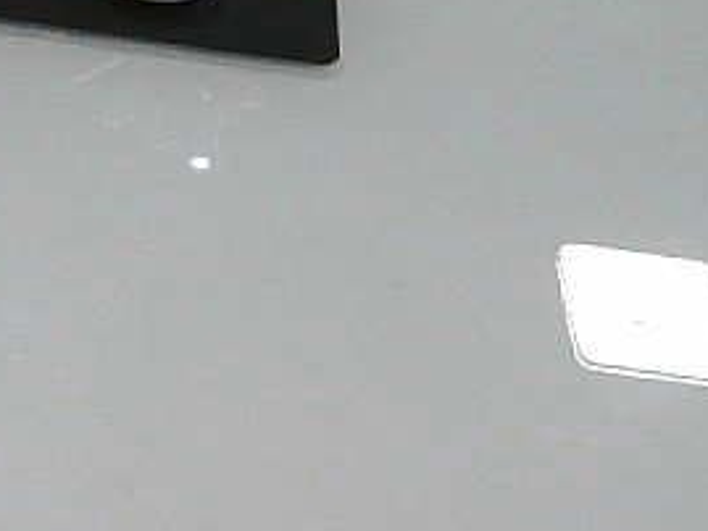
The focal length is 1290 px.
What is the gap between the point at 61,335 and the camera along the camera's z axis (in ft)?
1.49

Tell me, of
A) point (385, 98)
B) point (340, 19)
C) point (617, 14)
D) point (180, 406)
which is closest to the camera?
point (180, 406)

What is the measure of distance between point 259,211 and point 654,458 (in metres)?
0.18

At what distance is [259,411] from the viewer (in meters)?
0.45

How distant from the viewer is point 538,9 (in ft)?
2.31

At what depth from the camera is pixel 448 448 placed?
17.88 inches

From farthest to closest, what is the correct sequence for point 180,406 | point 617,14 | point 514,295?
point 617,14, point 514,295, point 180,406

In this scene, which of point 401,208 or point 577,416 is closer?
point 577,416

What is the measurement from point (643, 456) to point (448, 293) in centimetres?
9.8

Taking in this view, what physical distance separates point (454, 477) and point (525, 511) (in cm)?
2.6

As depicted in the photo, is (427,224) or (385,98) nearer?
(427,224)

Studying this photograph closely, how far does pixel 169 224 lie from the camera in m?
0.51

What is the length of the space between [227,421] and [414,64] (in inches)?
10.22

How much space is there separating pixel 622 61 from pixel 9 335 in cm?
36.6

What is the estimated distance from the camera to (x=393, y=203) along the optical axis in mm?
552

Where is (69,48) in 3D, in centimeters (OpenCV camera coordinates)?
(-13.0, -9.9, 59.0)

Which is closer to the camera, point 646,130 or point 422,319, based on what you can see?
point 422,319

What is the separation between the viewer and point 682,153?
0.63m

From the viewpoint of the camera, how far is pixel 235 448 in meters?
0.43

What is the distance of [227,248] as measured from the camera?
1.671 feet

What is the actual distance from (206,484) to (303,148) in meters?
0.20

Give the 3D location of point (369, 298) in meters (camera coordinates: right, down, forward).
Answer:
(0.006, 0.013, 0.505)

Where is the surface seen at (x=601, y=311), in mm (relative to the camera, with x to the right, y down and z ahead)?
(97, 19, 528)
